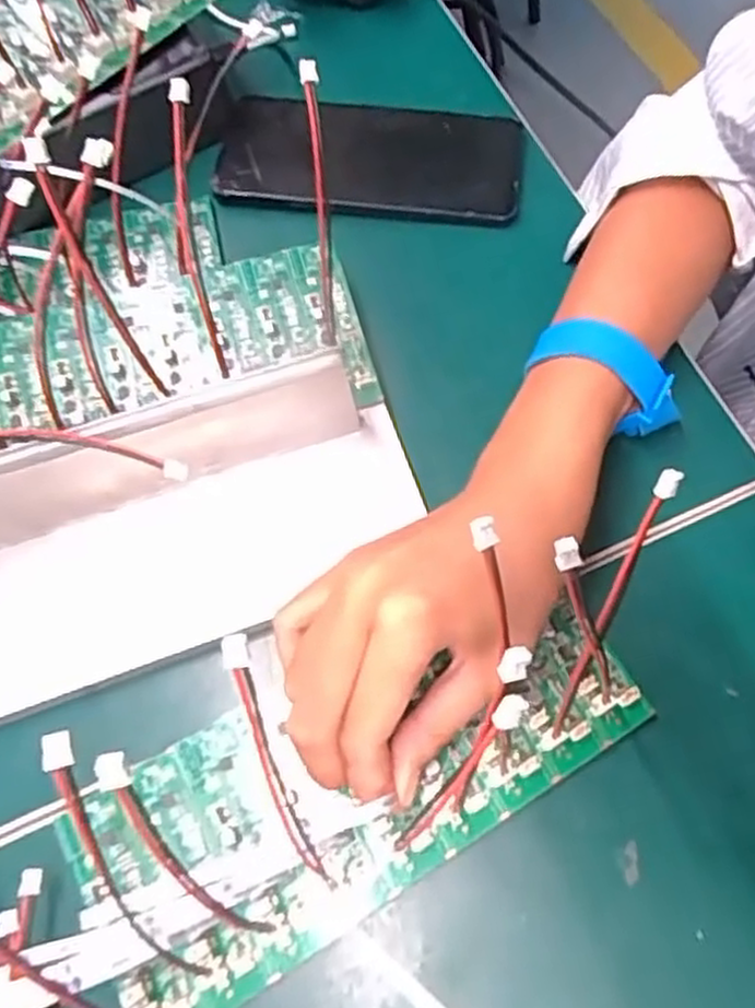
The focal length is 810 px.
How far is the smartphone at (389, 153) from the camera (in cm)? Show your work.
Edges: (219, 148), (522, 175)
Real size across the line of sight ≈ 15.9 cm
Apparent size = √((522 − 219)² + (175 − 148)²) = 304 px
Distance = focal length × real size ÷ apparent size = 810 × 15.9 ÷ 304 = 42.4 cm
